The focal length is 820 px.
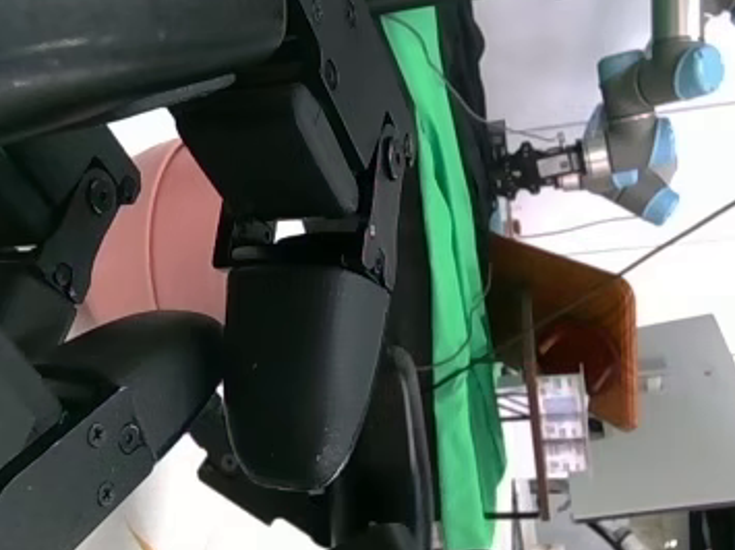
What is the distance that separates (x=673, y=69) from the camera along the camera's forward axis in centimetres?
127.0

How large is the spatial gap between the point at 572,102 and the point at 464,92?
792mm

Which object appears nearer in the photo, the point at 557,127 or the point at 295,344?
the point at 295,344

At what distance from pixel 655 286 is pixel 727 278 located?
7.39 inches

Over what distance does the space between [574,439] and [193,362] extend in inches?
42.41

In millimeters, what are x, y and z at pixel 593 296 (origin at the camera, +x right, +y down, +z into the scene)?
(320, 31, 1205)

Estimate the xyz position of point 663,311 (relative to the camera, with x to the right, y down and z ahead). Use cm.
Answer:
(83.3, 10.1, 239.4)

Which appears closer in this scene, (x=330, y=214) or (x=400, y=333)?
(x=330, y=214)

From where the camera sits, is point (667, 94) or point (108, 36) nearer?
point (108, 36)

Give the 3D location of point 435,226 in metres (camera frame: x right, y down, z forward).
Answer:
(0.079, -0.058, 0.982)

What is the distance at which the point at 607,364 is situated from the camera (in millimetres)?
1209

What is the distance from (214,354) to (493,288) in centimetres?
122.8

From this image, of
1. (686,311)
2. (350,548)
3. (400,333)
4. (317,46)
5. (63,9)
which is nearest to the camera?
(63,9)

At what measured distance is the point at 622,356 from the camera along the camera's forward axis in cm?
118.4

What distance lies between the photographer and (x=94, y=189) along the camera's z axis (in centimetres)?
13.1

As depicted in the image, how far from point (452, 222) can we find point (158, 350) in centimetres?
93.0

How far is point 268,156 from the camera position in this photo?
125 millimetres

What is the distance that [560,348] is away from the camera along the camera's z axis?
1.267m

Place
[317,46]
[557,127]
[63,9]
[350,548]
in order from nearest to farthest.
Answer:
[63,9], [317,46], [350,548], [557,127]

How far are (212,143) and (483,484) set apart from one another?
1095 millimetres

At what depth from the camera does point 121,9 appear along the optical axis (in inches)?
2.91

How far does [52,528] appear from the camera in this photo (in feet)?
0.320

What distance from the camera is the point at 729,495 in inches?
57.92
